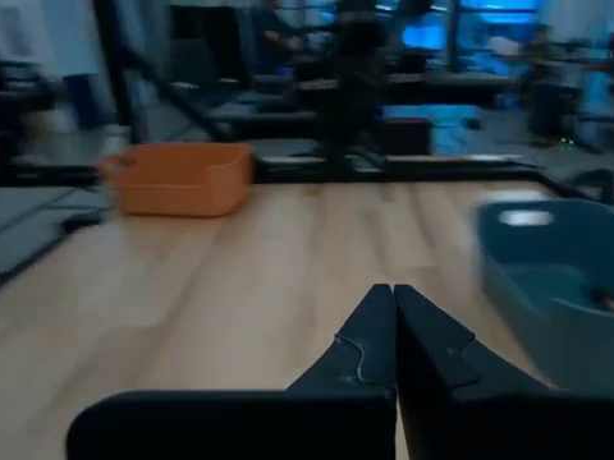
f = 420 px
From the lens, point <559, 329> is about 26.4 cm away.
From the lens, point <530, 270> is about 42.9 cm away.
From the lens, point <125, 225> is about 62.0 cm away.
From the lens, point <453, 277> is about 43.8 cm away.
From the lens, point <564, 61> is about 388.0 cm away.
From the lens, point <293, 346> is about 35.4 cm away.
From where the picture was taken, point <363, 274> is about 45.6 cm away.
